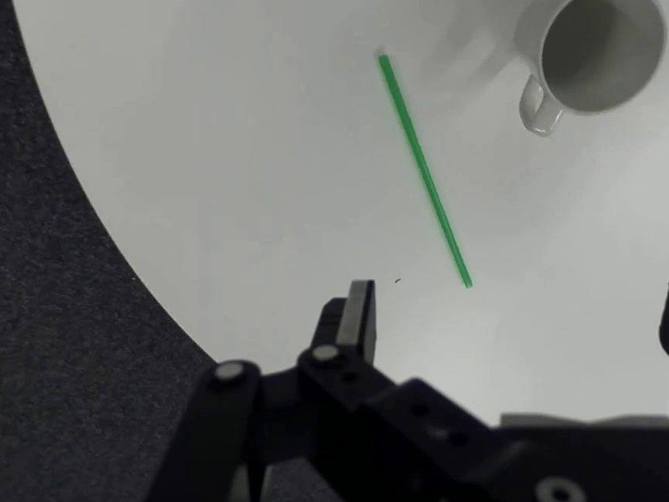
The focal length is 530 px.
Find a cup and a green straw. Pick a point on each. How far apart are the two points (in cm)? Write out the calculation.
Cup: at (593, 25), depth ~ 41.7 cm
Green straw: at (384, 58), depth ~ 44.1 cm
Gap in the image plane ~ 16.7 cm
Depth gap = 44.1 - 41.7 = 2.4 cm
Distance = sqrt(gap in the image plane**2 + depth gap**2) = sqrt(16.7**2 + 2.4**2) = 16.9 cm
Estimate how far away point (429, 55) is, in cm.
44.4
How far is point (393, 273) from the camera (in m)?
0.545
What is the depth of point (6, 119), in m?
1.149
